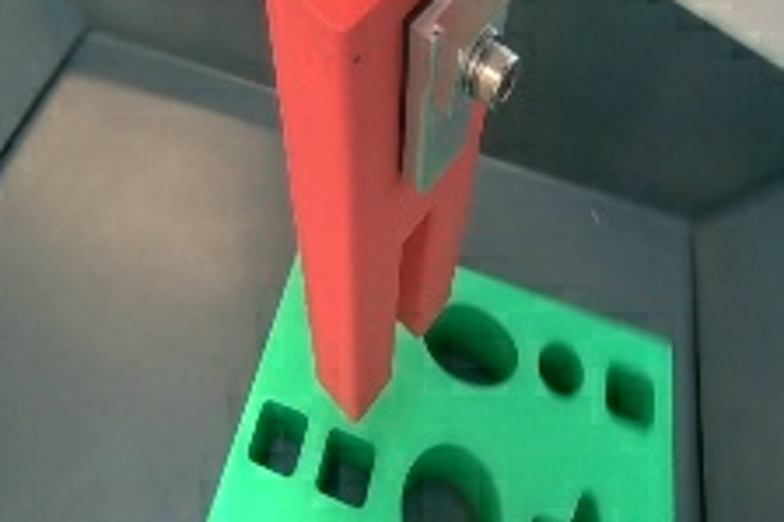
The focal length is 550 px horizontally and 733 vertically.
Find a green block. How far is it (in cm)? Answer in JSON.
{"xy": [554, 439], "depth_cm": 29.8}
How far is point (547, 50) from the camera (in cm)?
38.5
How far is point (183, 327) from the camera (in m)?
0.376
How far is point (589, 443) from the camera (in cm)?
29.8
